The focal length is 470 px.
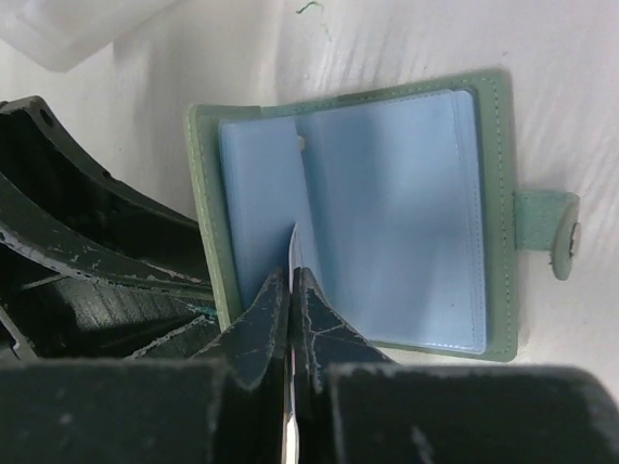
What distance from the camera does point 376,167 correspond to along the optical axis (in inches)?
7.00

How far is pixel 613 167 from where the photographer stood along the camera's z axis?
0.493 feet

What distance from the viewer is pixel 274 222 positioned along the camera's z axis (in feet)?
0.530

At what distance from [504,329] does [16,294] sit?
0.163m

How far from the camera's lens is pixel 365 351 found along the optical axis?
0.082m

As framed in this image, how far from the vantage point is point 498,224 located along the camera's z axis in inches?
6.52

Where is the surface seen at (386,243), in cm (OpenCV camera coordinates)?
(3.0, 0.4, 18.4)

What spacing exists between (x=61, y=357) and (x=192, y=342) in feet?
0.137

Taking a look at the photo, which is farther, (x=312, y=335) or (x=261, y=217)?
(x=261, y=217)

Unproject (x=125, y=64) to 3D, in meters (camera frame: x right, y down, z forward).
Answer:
(-0.088, -0.080, 0.218)

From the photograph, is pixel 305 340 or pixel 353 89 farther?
pixel 353 89

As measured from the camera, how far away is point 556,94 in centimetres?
15.1

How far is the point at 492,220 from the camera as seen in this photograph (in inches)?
6.52

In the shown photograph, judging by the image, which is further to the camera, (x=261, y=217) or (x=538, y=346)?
(x=538, y=346)

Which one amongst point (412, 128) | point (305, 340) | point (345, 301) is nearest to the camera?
point (305, 340)

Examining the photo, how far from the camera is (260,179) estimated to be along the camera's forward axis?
0.509ft

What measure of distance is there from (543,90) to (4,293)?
0.174 meters

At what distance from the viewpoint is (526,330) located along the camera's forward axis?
0.577ft

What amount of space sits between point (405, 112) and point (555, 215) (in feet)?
0.202

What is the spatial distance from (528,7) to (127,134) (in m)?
0.181

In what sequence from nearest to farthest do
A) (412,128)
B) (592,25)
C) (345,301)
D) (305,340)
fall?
(305,340)
(592,25)
(412,128)
(345,301)

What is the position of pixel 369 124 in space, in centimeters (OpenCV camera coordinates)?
(2.2, -4.0, 17.5)

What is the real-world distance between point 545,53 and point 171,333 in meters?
0.153
